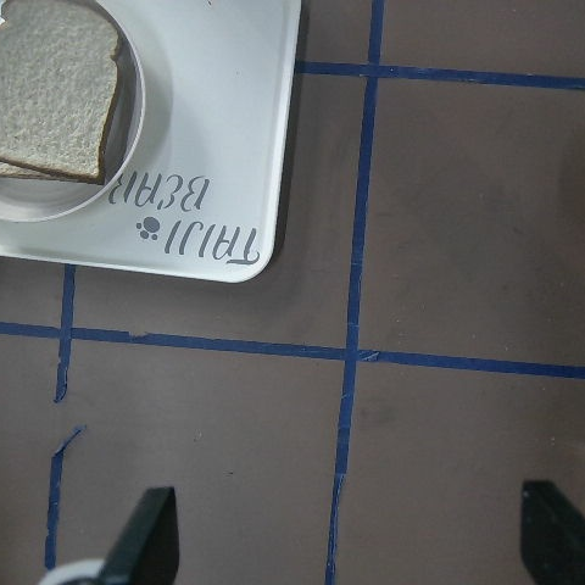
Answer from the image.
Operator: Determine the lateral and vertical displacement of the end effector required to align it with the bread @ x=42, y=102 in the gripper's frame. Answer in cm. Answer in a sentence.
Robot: The alignment correction needed for the bread @ x=42, y=102 in the gripper's own frame is 22.0 cm to the left and 18.1 cm up.
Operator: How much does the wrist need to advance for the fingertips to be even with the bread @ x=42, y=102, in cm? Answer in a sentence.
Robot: Moving straight along its axis, the tool tip reaches the level of the bread @ x=42, y=102 after 30.5 cm.
